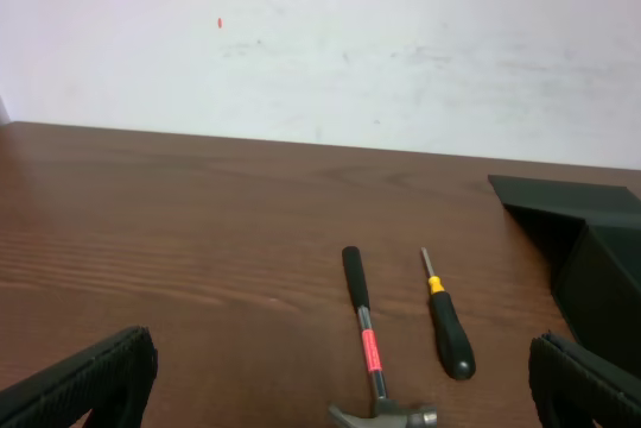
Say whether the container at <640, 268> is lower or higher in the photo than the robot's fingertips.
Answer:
In the photo, the container at <640, 268> appears higher than the robot's fingertips.
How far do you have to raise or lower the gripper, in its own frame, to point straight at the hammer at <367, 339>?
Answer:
The gripper should go 13.5 centimetres down.
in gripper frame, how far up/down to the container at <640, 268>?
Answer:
It's 11.3 centimetres down.
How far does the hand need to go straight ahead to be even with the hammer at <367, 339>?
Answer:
Estimated 14.3 centimetres.
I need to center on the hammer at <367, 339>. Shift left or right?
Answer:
Right.
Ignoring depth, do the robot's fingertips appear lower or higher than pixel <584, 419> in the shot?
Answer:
The robot's fingertips are higher in the shot.
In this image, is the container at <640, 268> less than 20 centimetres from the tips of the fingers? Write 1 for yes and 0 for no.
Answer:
0
